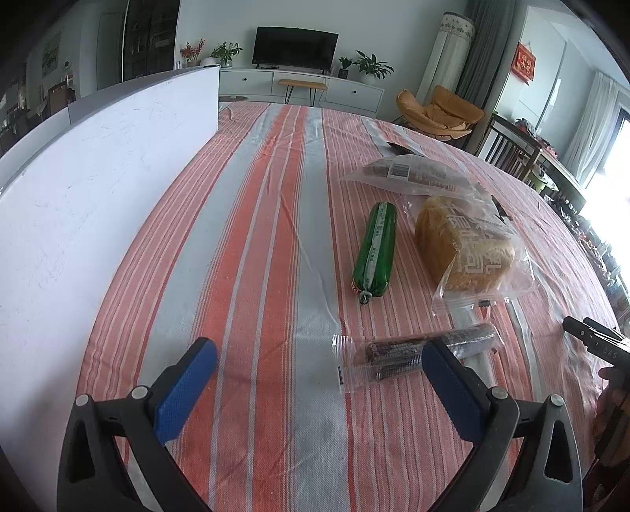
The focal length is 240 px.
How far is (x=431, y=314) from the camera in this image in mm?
156

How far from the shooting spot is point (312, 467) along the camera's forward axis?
0.086 metres

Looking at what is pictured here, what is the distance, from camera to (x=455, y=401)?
7.0 cm

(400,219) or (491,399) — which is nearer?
(491,399)

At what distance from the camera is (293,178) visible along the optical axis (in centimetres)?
23.0

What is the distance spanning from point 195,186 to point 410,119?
203.6 centimetres

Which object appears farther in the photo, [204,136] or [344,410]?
[204,136]

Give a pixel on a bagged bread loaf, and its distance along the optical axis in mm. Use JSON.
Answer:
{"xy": [465, 248], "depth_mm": 143}

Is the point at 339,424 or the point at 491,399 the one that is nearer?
the point at 491,399

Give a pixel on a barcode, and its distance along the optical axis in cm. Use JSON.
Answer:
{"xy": [397, 171], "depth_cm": 20.2}

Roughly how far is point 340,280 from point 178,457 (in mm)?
143

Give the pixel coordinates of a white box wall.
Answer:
(99,189)

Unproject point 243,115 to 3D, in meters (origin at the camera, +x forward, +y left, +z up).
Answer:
(0.353, 0.135, 0.277)

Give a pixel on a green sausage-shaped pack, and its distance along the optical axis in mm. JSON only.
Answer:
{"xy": [376, 252], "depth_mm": 158}

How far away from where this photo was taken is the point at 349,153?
0.298 m

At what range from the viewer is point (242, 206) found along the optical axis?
189mm

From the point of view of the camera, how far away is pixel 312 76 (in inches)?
77.96

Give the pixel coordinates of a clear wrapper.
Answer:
[414,353]

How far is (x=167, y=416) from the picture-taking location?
5.6cm

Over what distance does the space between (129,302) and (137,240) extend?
0.185 ft

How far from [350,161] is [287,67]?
2808 mm

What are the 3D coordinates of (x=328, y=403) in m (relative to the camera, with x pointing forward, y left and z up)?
(0.109, -0.005, -0.066)
